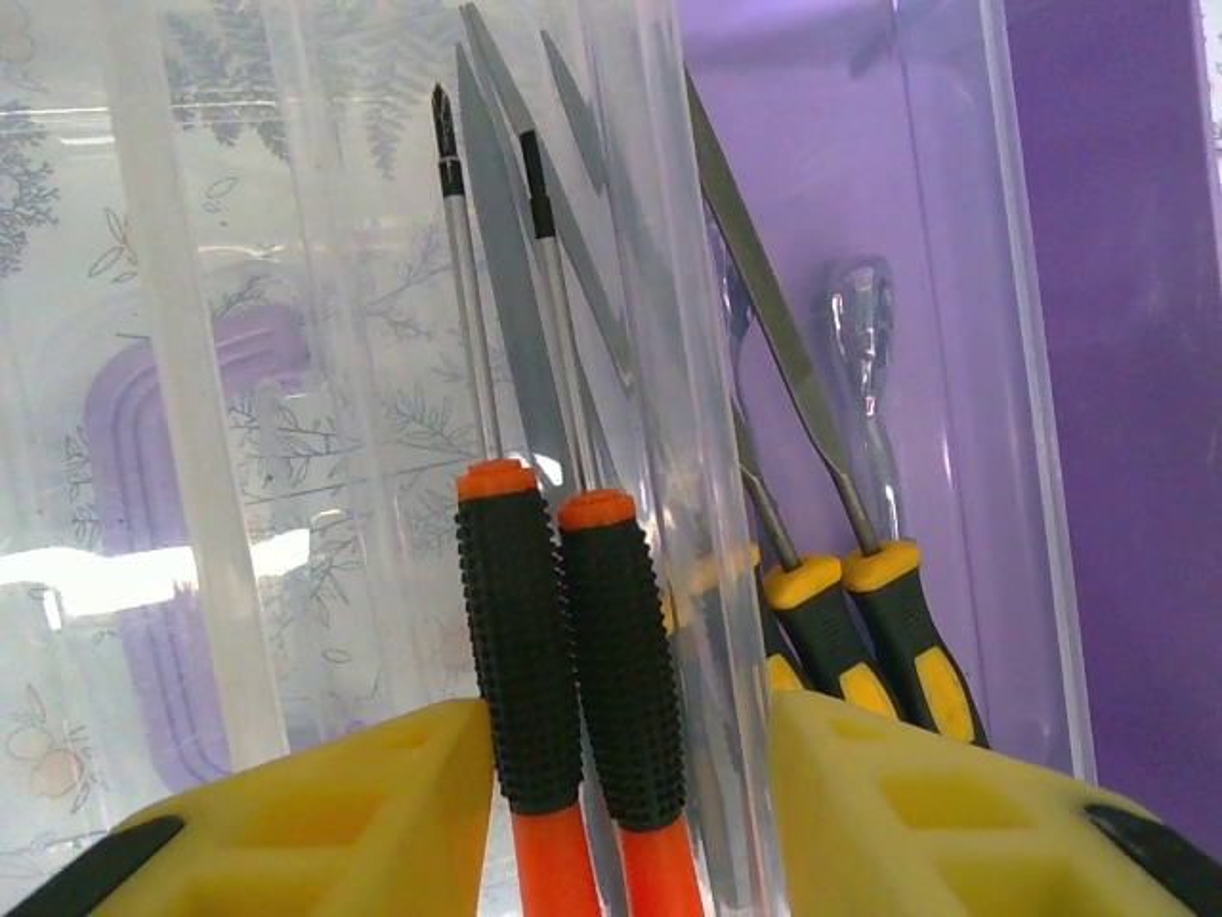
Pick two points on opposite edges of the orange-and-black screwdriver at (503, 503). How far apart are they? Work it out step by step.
Actual size: about 1.1 cm
Edges: (458, 510), (543, 497)
Size in pixels = sqrt((543 - 458)^2 + (510 - 497)^2) = 86 px
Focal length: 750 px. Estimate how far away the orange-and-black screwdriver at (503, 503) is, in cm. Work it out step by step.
Distance = focal length * actual size / size in pixels = 750 * 1.1 / 86 = 9.6 cm
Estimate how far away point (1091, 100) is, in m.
0.217
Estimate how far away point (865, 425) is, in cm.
23.1
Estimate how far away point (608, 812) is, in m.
0.103
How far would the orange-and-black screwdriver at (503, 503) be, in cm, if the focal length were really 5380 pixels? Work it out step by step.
Distance = focal length * actual size / size in pixels = 5380 * 1.1 / 86 = 68.8 cm
